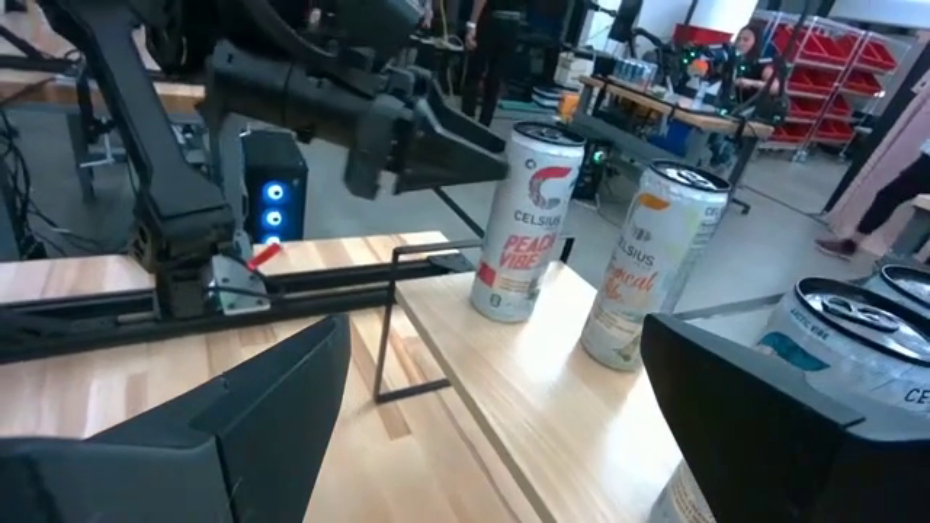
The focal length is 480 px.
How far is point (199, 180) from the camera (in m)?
0.47
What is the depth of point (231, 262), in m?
0.58
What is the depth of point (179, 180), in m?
0.45
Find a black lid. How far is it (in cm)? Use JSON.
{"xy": [550, 132], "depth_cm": 35.1}
